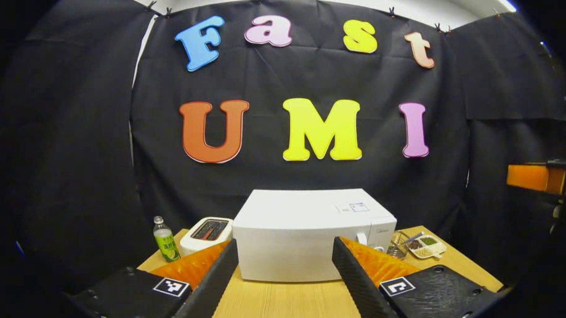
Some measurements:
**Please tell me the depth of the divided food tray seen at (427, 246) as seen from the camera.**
512 millimetres

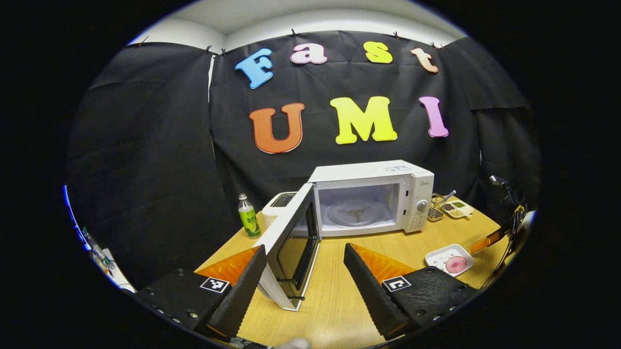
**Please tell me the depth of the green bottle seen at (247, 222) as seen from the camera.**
540 millimetres

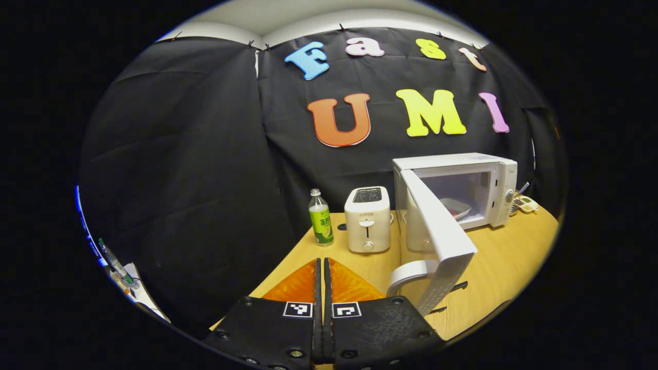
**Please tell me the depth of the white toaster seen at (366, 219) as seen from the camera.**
387 millimetres

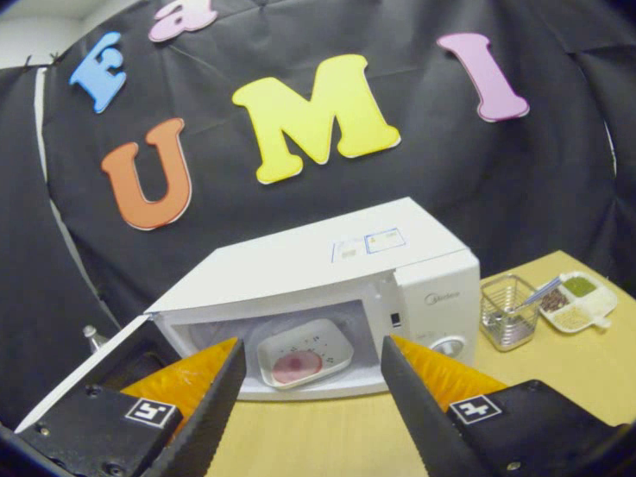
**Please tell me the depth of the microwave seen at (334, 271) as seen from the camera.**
298 millimetres

